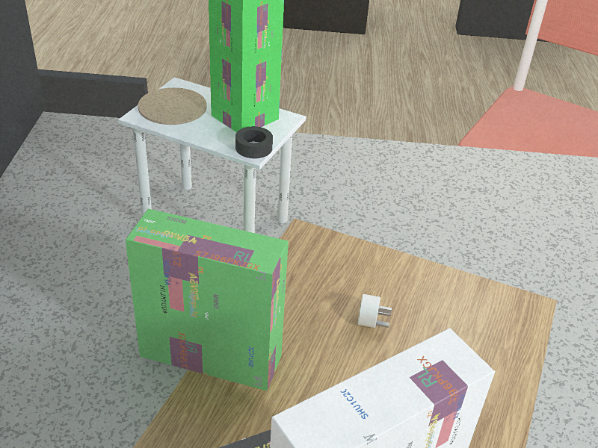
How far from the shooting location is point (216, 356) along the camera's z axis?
919mm

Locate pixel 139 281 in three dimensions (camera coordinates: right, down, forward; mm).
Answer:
(-189, 68, 872)

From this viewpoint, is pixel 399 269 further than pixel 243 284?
Yes

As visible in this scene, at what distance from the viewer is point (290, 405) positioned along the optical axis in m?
0.919

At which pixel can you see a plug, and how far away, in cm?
(372,312), 100.1 cm

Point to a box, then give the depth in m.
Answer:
(208, 296), 0.855 m

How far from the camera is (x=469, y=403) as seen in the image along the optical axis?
62.7 centimetres

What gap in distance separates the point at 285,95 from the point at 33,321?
203.9 cm

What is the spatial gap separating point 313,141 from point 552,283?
0.510m

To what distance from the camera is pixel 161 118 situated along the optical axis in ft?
3.434

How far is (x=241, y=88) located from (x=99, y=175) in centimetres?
40.3

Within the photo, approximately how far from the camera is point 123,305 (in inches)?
40.81

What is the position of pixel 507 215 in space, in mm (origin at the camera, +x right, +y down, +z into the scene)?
(352, -15, 1245)

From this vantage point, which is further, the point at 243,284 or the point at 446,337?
the point at 243,284

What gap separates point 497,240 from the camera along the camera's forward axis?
1.192 metres

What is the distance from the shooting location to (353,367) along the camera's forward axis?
0.971 metres

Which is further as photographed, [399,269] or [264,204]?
[264,204]

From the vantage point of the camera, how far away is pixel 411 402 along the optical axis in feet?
1.929

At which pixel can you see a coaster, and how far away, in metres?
(172, 106), 1.073 metres

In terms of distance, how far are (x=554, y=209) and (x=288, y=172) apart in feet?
1.561
